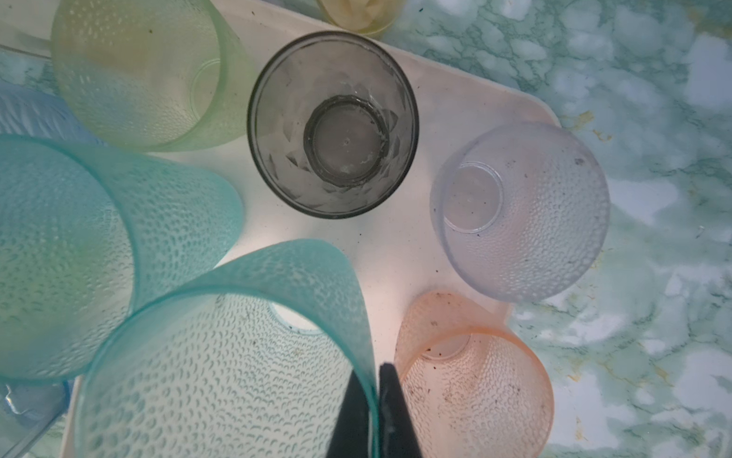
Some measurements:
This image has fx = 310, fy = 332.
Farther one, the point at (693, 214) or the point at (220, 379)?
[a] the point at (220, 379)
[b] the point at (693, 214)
b
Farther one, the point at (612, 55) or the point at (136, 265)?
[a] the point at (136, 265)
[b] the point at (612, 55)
b
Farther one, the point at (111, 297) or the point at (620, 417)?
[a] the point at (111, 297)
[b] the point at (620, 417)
b
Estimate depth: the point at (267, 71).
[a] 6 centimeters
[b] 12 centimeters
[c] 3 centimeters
b
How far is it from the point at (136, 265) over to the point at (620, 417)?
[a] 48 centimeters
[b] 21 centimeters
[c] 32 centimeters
c
